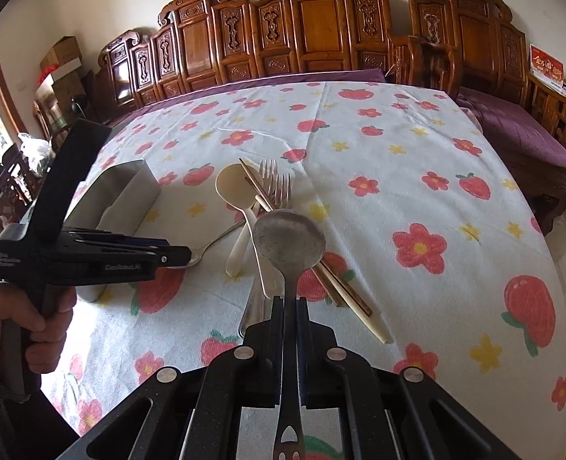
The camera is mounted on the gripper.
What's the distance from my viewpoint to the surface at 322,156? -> roughly 31.7 centimeters
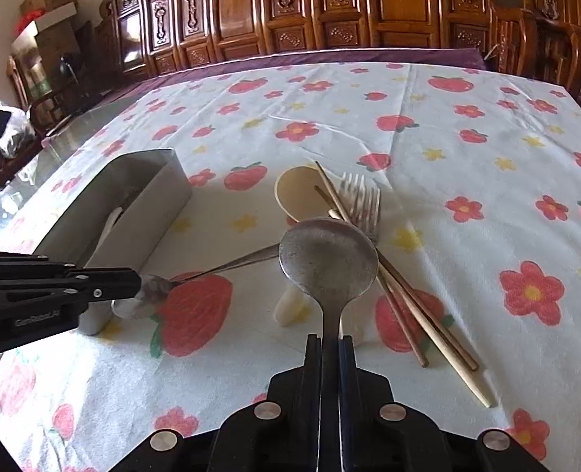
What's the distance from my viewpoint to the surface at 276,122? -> roughly 45.1 centimeters
